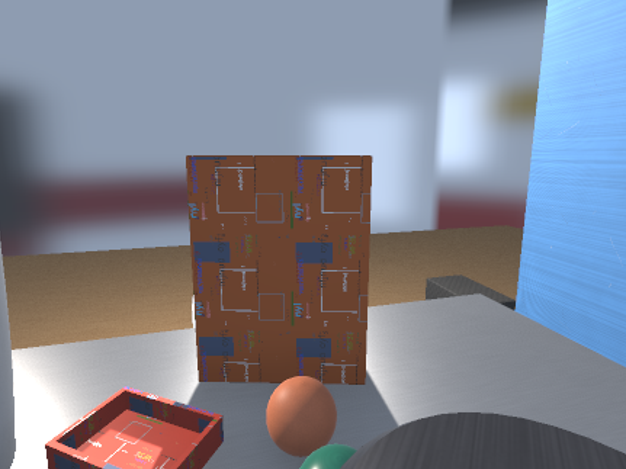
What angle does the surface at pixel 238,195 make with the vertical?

0°.

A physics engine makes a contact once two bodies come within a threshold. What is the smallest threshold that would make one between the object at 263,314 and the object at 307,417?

3.6 cm.

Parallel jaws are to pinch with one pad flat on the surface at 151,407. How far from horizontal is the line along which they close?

1°.

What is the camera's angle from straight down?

77°.

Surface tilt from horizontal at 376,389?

0°.

